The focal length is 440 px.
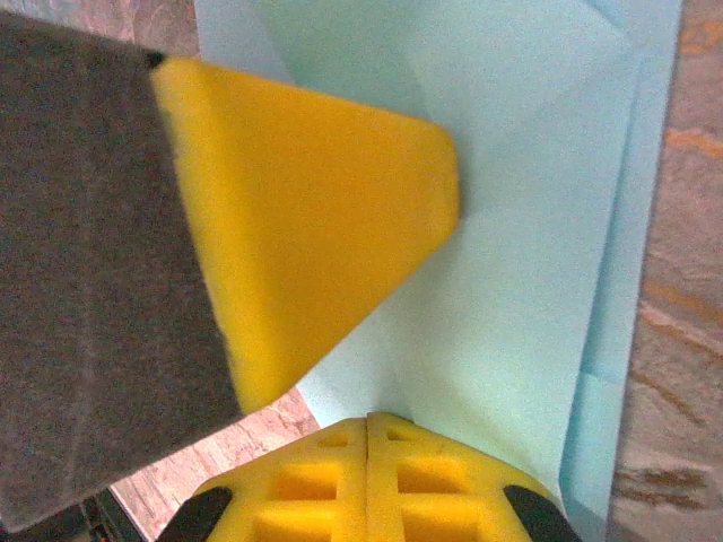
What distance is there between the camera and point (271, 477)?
6.9cm

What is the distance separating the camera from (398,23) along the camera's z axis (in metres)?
0.067

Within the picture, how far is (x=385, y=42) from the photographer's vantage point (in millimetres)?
70

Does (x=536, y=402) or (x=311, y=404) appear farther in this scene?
(x=311, y=404)

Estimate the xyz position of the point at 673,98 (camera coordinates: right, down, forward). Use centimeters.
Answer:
(3.3, -1.8, 4.6)

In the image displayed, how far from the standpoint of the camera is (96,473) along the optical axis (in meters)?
0.046

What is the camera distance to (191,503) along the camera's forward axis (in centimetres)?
6.1

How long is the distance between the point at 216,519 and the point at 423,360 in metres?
0.042

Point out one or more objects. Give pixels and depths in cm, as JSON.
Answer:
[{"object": "paper", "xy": [531, 226], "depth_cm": 6.1}]

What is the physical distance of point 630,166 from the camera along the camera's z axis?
0.166ft

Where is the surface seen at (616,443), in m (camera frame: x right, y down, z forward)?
(0.035, 0.023, 0.060)

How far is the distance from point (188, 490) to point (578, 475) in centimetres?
19.1

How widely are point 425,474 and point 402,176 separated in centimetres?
4.9

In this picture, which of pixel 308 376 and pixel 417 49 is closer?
pixel 417 49

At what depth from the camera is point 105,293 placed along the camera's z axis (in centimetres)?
4.0

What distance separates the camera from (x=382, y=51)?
7.0cm

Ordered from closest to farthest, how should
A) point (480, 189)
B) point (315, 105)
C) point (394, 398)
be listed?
point (315, 105), point (480, 189), point (394, 398)
